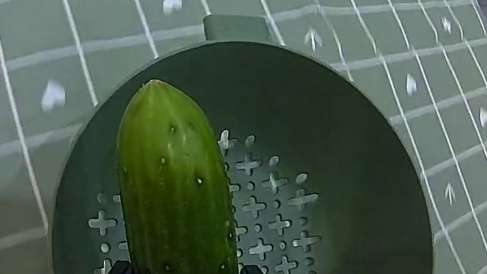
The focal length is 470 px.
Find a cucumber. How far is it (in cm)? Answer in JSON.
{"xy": [170, 162], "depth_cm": 11.9}
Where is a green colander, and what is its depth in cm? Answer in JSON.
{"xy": [326, 190], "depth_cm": 26.9}
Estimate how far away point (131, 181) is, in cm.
12.4
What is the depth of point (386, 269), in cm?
24.5
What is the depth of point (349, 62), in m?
0.34
